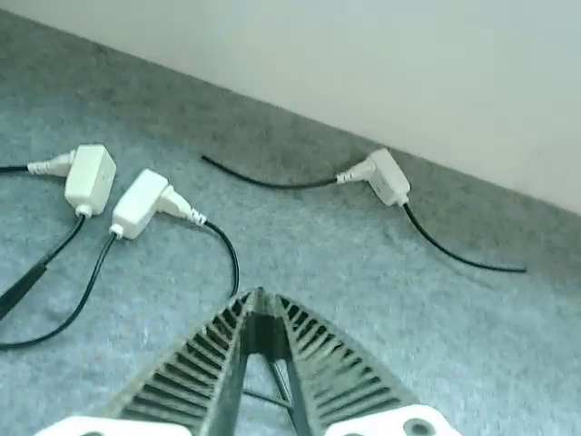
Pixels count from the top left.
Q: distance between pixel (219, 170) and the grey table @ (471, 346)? 25.9 cm
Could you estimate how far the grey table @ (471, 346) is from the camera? 33.6 cm
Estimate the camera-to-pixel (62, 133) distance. 34.3 cm
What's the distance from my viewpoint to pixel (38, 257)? 28.9 cm
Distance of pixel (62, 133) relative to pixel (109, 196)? 7.4 cm
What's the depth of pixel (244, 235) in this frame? 33.6 cm
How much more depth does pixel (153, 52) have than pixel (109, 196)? 7.3 cm
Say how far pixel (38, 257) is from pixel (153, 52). 22.2 cm
